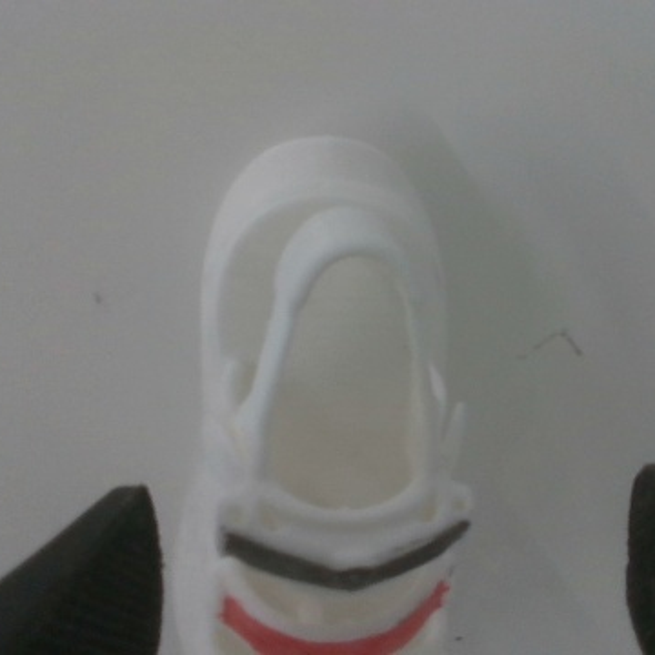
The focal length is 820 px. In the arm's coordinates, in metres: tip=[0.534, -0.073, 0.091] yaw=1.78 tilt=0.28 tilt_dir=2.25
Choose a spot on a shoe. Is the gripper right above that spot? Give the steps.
Shoe: at (335, 437)
Spot straight below the gripper: (349, 445)
Offset right in the picture ≈ -0.001 m
Offset up in the picture ≈ -0.001 m
Picture right, in the arm's axes = (cos(yaw), sin(yaw)) = (cos(1.78), sin(1.78)) = (-0.208, 0.978)
Picture up, in the arm's axes = (-sin(yaw), cos(yaw)) = (-0.978, -0.208)
Move = offset right × picture right + offset up × picture up = -0.001 × (-0.208, 0.978) + (-0.001) × (-0.978, -0.208) = (0.001, -0.001) m
Target = tip + move = (0.534, -0.073) + (0.001, -0.001) = (0.535, -0.074) m
Length of the move = √(0.001² + (-0.001)²) = 0.001 m
Lined up (within 0.02 m)? 0.001 < 0.02, so yes
